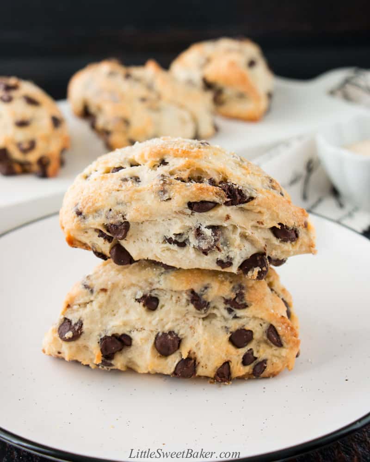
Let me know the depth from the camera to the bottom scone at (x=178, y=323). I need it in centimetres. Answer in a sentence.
The camera is separated from the bottom scone at (x=178, y=323) by 36.6 cm.
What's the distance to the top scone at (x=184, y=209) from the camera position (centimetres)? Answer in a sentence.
From the viewpoint of this photo, the top scone at (x=184, y=209) is 34.1 cm away.
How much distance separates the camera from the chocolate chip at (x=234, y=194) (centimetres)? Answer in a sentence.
The chocolate chip at (x=234, y=194) sits 34.4 cm from the camera.
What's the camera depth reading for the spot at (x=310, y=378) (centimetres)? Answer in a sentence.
The range from the camera to the spot at (x=310, y=378) is 35.9 cm.
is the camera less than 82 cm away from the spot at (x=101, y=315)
Yes
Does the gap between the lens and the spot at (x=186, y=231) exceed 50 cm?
No
